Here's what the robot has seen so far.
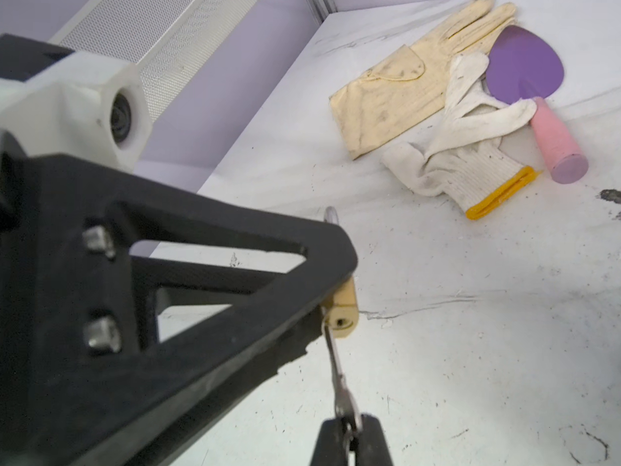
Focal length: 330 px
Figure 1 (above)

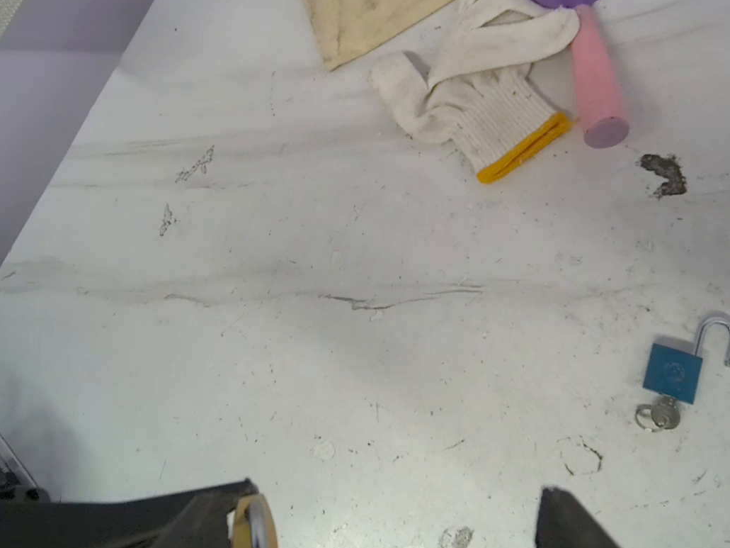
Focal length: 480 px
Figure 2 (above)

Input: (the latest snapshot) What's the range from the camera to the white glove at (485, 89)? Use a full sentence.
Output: The camera is separated from the white glove at (485, 89) by 33.8 cm.
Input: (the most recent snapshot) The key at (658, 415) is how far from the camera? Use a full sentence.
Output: The distance from the camera to the key at (658, 415) is 26.5 cm.
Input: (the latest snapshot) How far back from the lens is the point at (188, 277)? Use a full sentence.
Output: The range from the camera to the point at (188, 277) is 41.5 cm.
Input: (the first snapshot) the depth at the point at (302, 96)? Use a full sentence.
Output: The depth of the point at (302, 96) is 55.1 cm.
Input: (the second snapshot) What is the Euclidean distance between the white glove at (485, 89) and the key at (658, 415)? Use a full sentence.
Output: Measured point to point, the white glove at (485, 89) and the key at (658, 415) are 22.5 cm apart.
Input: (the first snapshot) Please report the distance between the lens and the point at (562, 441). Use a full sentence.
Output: The z-distance from the camera to the point at (562, 441) is 18.8 cm.
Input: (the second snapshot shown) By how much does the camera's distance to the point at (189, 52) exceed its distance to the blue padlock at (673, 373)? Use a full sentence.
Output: Taking the blue padlock at (673, 373) as the reference, the point at (189, 52) is farther away by 21.3 cm.
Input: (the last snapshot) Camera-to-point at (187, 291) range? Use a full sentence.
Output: From where the picture was taken, the point at (187, 291) is about 41.2 cm away.
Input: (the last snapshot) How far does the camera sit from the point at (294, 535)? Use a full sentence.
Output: Relative to the camera, the point at (294, 535) sits at a depth of 33.4 cm.
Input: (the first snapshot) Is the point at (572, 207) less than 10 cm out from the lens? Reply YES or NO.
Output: NO.
